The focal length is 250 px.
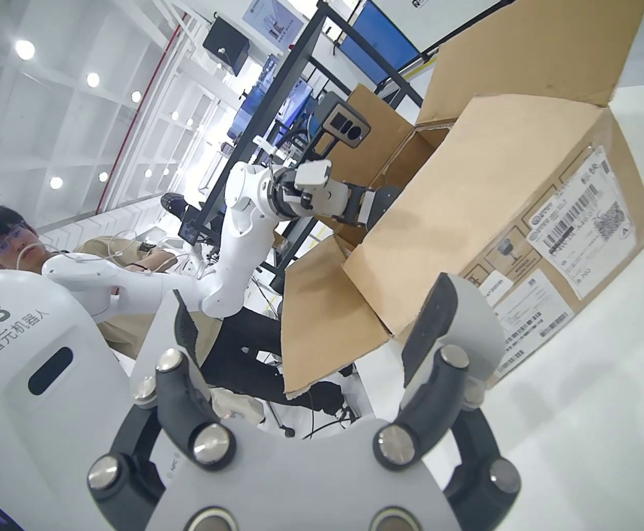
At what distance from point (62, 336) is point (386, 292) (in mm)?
395

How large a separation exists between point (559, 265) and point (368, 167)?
32.3 centimetres

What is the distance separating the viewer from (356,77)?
136.92 inches

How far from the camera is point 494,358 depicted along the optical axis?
0.074 meters

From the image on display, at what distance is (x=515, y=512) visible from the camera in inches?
8.18

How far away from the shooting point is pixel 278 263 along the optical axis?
976 mm

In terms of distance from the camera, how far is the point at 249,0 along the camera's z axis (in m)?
3.083

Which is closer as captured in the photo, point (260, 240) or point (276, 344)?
point (260, 240)

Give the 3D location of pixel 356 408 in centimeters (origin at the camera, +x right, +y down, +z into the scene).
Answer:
(15.4, 65.2, 112.3)

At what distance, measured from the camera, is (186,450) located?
0.056m

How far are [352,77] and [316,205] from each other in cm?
416.1

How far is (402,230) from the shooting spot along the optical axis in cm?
26.8

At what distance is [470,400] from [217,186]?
0.852m

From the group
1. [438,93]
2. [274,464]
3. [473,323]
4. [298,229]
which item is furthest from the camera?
[298,229]

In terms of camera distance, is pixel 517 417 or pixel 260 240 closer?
pixel 517 417

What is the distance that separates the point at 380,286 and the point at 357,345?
6.6cm

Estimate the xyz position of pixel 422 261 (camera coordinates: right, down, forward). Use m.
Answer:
(0.093, -0.001, 0.229)

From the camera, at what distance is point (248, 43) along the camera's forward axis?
3395 mm

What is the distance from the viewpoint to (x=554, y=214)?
0.192 metres

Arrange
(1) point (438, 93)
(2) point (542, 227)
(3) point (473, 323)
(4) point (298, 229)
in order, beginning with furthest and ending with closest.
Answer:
(4) point (298, 229) → (1) point (438, 93) → (2) point (542, 227) → (3) point (473, 323)

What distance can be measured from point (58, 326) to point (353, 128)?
0.443 metres

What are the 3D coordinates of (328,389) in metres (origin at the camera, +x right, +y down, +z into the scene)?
(0.028, 0.556, 1.103)

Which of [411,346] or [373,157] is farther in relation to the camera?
[373,157]
